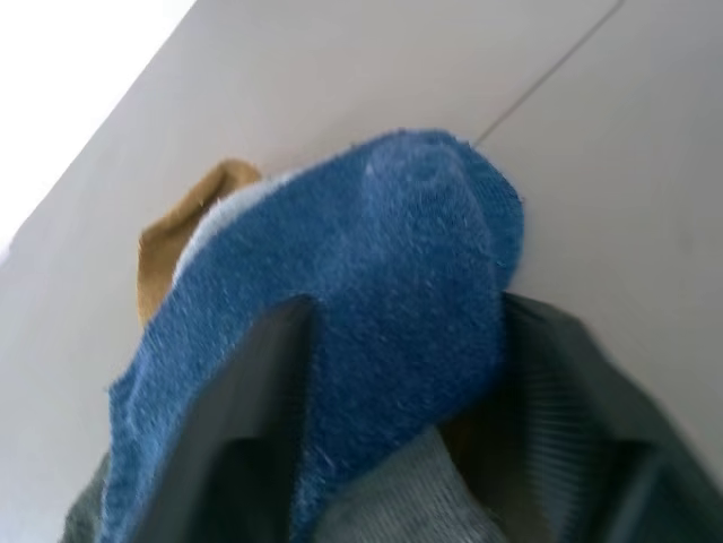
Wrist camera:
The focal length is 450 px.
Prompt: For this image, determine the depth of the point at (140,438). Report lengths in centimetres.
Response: 12.4

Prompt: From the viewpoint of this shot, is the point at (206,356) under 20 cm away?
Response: yes

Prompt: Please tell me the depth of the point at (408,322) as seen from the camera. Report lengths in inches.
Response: 3.5

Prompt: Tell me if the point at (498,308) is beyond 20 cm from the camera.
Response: no

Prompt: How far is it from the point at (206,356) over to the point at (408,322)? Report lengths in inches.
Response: 2.4

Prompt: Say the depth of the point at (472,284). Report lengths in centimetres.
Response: 8.9

